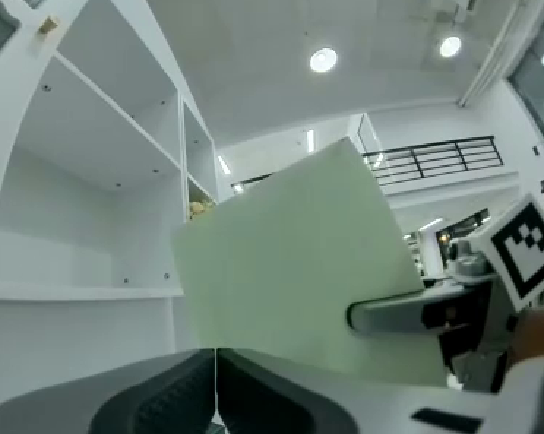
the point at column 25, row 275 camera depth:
0.24 meters
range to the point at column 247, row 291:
0.22 meters
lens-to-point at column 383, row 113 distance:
5.43 meters
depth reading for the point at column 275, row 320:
0.21 meters
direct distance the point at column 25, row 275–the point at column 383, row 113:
6.77 meters
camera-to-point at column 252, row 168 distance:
6.55 meters
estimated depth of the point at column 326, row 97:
5.30 meters
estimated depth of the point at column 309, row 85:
5.05 meters
